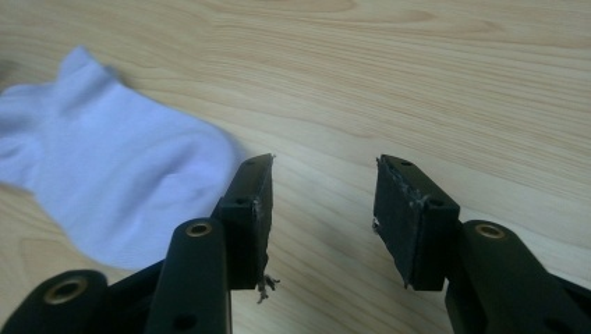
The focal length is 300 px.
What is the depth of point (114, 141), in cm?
17.9
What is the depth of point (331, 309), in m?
0.121
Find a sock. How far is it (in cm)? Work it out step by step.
Location: (105, 173)
Edges: (63, 227), (140, 95)
Size in the image = √((140 - 63)² + (227 - 95)²) = 153 px
True size ≈ 8.7 cm
Distance = focal length × true size / size in the image = 300 × 8.7 / 153 = 17.1 cm
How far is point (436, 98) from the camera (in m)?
0.157
